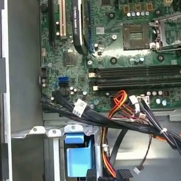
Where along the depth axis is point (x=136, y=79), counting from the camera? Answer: 31.0 centimetres
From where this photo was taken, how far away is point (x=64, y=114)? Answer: 26.4 centimetres
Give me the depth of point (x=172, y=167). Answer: 31.6 centimetres
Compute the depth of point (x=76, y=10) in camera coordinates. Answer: 26.6 centimetres
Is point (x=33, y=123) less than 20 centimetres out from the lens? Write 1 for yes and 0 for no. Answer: 0
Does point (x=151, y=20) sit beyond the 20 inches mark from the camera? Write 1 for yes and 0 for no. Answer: 0
